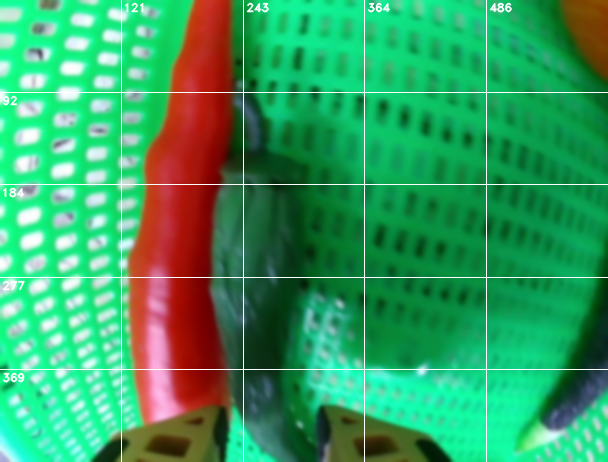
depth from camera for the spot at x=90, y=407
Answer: 0.103 m
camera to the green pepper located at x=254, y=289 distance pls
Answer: 0.081 m
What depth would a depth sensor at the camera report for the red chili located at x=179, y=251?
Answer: 0.091 m
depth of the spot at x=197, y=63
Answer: 0.078 m
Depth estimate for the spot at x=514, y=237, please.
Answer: 0.079 m
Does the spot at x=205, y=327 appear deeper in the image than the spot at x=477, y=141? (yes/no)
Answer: yes
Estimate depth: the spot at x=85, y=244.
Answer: 0.092 m
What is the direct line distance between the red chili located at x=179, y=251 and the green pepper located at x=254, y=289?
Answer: 0.027 m
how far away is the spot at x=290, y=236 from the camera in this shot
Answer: 0.081 m
